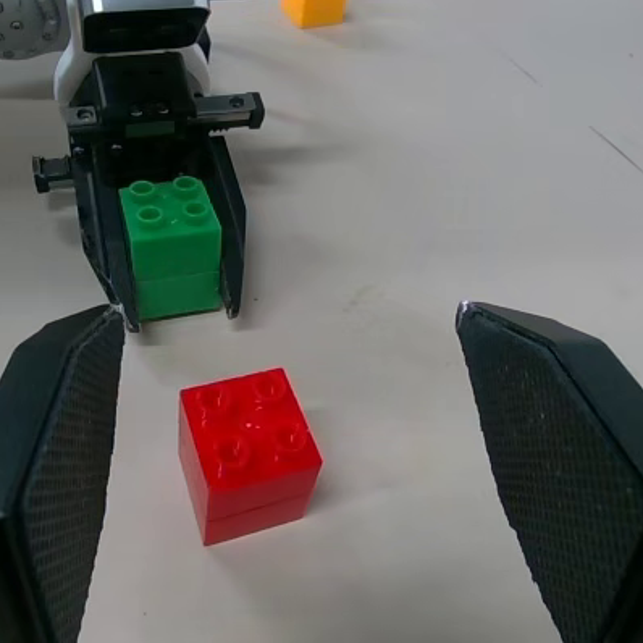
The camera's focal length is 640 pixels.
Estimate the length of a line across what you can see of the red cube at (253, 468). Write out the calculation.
True size ≈ 4.7 cm
Edge pixels: (229, 378), (269, 528)
Size in pixels = √((269 - 229)² + (528 - 378)²) = 155 px
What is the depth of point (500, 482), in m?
0.089
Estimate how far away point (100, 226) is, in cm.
23.7
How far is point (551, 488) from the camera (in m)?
0.074
